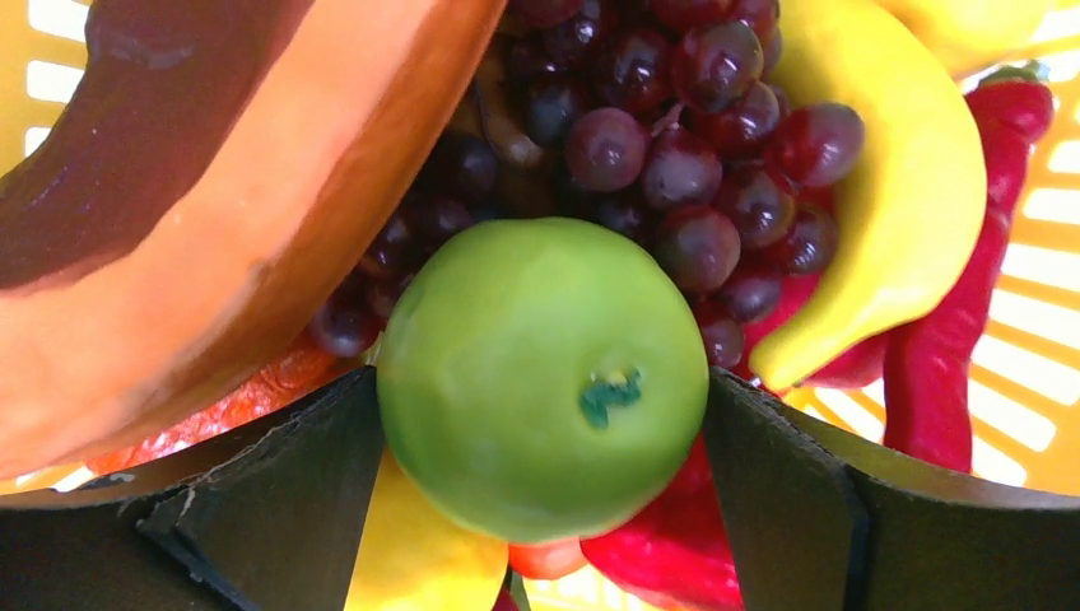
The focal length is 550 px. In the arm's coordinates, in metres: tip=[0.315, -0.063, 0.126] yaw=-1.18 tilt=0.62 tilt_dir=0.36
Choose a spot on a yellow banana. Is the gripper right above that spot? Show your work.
Yellow banana: at (892, 205)
Going straight down, the gripper lands at: (534, 385)
Gap right in the picture ≈ 0.091 m
Gap up in the picture ≈ 0.050 m
Picture right, in the arm's axes = (cos(yaw), sin(yaw)) = (cos(-1.18), sin(-1.18)) = (0.381, -0.925)
Picture up, in the arm's axes = (-sin(yaw), cos(yaw)) = (0.925, 0.381)
Move = gap right * picture right + gap up * picture up = 0.091 * (0.381, -0.925) + 0.050 * (0.925, 0.381) = (0.081, -0.065) m
New position = tip + move = (0.315, -0.063) + (0.081, -0.065) = (0.396, -0.128) m
Length of the move = sqrt(0.081^2 + (-0.065)^2) = 0.104 m
Lined up (within 0.02 m)? 0.104 >= 0.02, so no
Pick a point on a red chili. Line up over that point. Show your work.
Red chili: at (969, 293)
Going straight down, the gripper lands at: (534, 385)
Gap right in the picture ≈ 0.120 m
Gap up in the picture ≈ 0.026 m
Picture right, in the arm's axes = (cos(yaw), sin(yaw)) = (cos(-1.18), sin(-1.18)) = (0.381, -0.925)
Picture up, in the arm's axes = (-sin(yaw), cos(yaw)) = (0.925, 0.381)
Move = gap right * picture right + gap up * picture up = 0.120 * (0.381, -0.925) + 0.026 * (0.925, 0.381) = (0.070, -0.101) m
New position = tip + move = (0.315, -0.063) + (0.070, -0.101) = (0.385, -0.164) m
Length of the move = sqrt(0.070^2 + (-0.101)^2) = 0.123 m
Lined up before moving (within 0.02 m)? 0.123 >= 0.02, so no
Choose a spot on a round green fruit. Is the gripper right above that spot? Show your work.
Round green fruit: at (540, 374)
Going straight down, the gripper lands at: (534, 385)
Gap right in the picture ≈ 0.001 m
Gap up in the picture ≈ 0.019 m
Picture right, in the arm's axes = (cos(yaw), sin(yaw)) = (cos(-1.18), sin(-1.18)) = (0.381, -0.925)
Picture up, in the arm's axes = (-sin(yaw), cos(yaw)) = (0.925, 0.381)
Move = gap right * picture right + gap up * picture up = 0.001 * (0.381, -0.925) + 0.019 * (0.925, 0.381) = (0.018, 0.006) m
New position = tip + move = (0.315, -0.063) + (0.018, 0.006) = (0.333, -0.057) m
Length of the move = sqrt(0.018^2 + 0.006^2) = 0.019 m
Lined up (within 0.02 m)? 0.019 < 0.02, so yes
